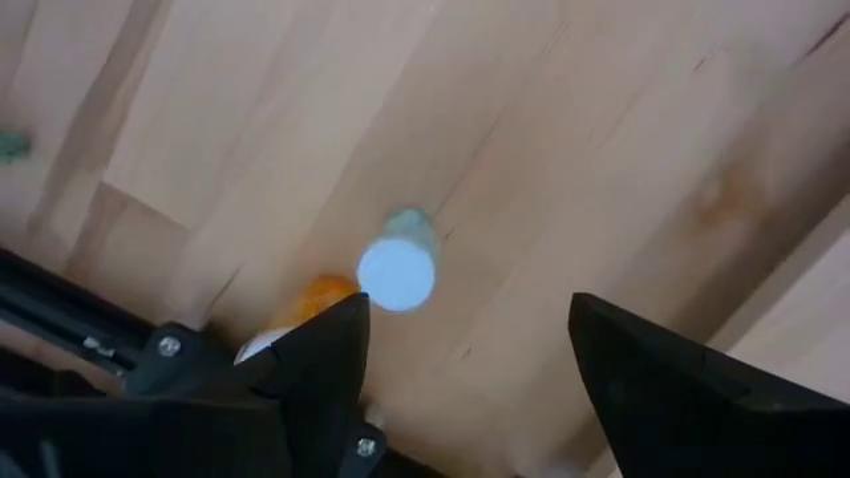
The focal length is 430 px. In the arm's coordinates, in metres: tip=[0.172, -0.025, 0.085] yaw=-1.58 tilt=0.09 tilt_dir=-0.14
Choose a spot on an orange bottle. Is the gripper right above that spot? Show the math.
Orange bottle: at (319, 295)
Spot straight below the gripper: (448, 229)
Error right in the picture ~ -0.062 m
Error up in the picture ~ -0.029 m
Picture right, in the arm's axes = (cos(yaw), sin(yaw)) = (cos(-1.58), sin(-1.58)) = (-0.009, -1.000)
Picture up, in the arm's axes = (-sin(yaw), cos(yaw)) = (1.000, -0.009)
Move = error right * picture right + error up * picture up = -0.062 * (-0.009, -1.000) + (-0.029) * (1.000, -0.009) = (-0.028, 0.062) m
New position = tip + move = (0.172, -0.025) + (-0.028, 0.062) = (0.144, 0.037) m
Distance to move = sqrt((-0.028)**2 + 0.062**2) = 0.068 m
Lined up (within 0.02 m)? 0.068 >= 0.02, so no
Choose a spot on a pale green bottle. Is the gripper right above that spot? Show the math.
Pale green bottle: at (397, 266)
Spot straight below the gripper: (448, 229)
Error right in the picture ~ -0.021 m
Error up in the picture ~ 0.001 m
Picture right, in the arm's axes = (cos(yaw), sin(yaw)) = (cos(-1.58), sin(-1.58)) = (-0.009, -1.000)
Picture up, in the arm's axes = (-sin(yaw), cos(yaw)) = (1.000, -0.009)
Move = error right * picture right + error up * picture up = -0.021 * (-0.009, -1.000) + 0.001 * (1.000, -0.009) = (0.001, 0.021) m
New position = tip + move = (0.172, -0.025) + (0.001, 0.021) = (0.173, -0.004) m
Distance to move = sqrt(0.001**2 + 0.021**2) = 0.021 m
Lined up (within 0.02 m)? 0.021 >= 0.02, so no
